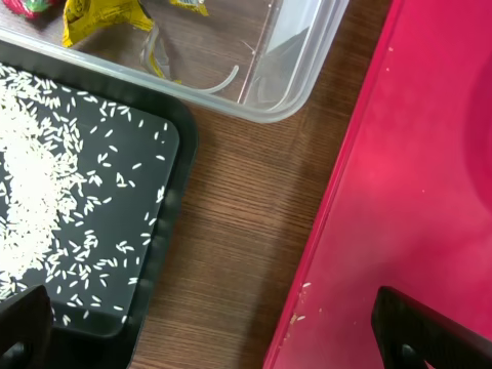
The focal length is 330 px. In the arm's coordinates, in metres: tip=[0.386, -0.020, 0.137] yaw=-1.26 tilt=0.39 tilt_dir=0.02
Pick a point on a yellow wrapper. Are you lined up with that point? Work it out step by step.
Yellow wrapper: pixel (87, 21)
Where the gripper would land: (190, 215)
Error right in the image ≈ -0.058 m
Error up in the image ≈ 0.115 m
Image right, in the arm's axes = (cos(yaw), sin(yaw)) = (cos(-1.26), sin(-1.26)) = (0.306, -0.952)
Image up, in the arm's axes = (-sin(yaw), cos(yaw)) = (0.952, 0.306)
Move = error right × image right + error up × image up = -0.058 × (0.306, -0.952) + 0.115 × (0.952, 0.306) = (0.092, 0.090) m
Goal = tip + move = (0.386, -0.020) + (0.092, 0.090) = (0.478, 0.070) m
Length of the move = √(0.092² + 0.090²) = 0.129 m
Lined up (within 0.02 m)? 0.129 ≥ 0.02, so no
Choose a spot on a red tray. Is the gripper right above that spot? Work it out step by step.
Red tray: pixel (422, 231)
Where the gripper would land: (190, 215)
Error right in the image ≈ 0.184 m
Error up in the image ≈ -0.015 m
Image right, in the arm's axes = (cos(yaw), sin(yaw)) = (cos(-1.26), sin(-1.26)) = (0.306, -0.952)
Image up, in the arm's axes = (-sin(yaw), cos(yaw)) = (0.952, 0.306)
Move = error right × image right + error up × image up = 0.184 × (0.306, -0.952) + (-0.015) × (0.952, 0.306) = (0.042, -0.180) m
Goal = tip + move = (0.386, -0.020) + (0.042, -0.180) = (0.428, -0.200) m
Length of the move = √(0.042² + (-0.180)²) = 0.185 m
Lined up (within 0.02 m)? 0.185 ≥ 0.02, so no
